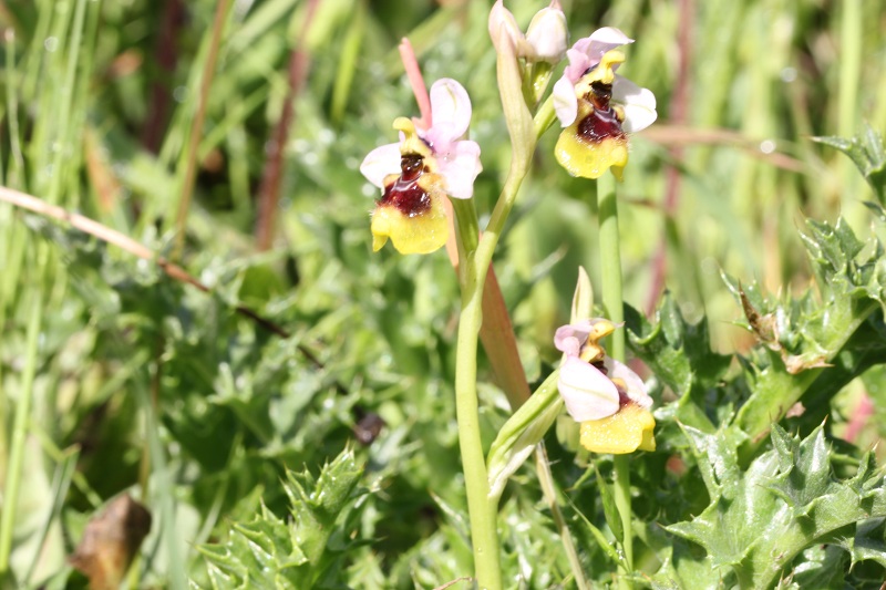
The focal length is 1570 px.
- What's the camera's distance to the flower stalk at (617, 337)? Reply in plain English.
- About 11.2 inches from the camera.
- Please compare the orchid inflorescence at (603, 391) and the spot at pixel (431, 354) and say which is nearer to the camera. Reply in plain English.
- The orchid inflorescence at (603, 391) is closer.
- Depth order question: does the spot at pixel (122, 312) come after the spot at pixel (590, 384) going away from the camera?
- yes
